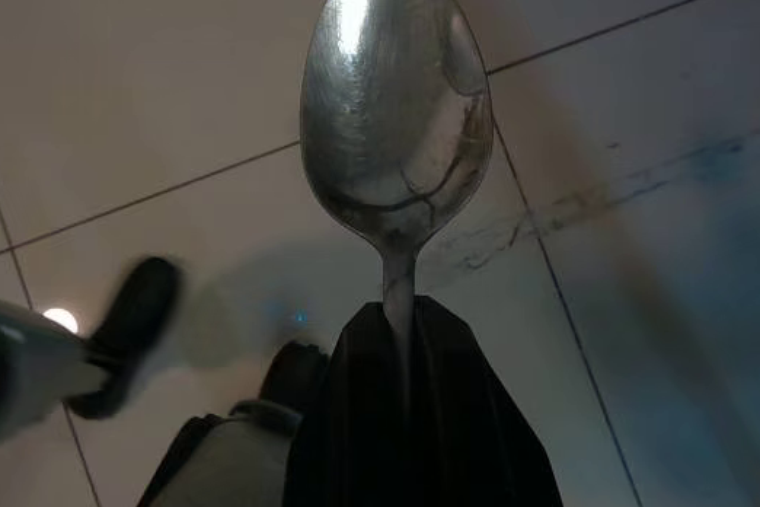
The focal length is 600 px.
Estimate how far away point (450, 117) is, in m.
0.115
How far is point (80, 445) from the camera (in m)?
0.691
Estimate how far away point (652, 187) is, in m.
0.661
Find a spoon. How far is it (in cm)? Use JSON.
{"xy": [396, 120], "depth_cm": 11.7}
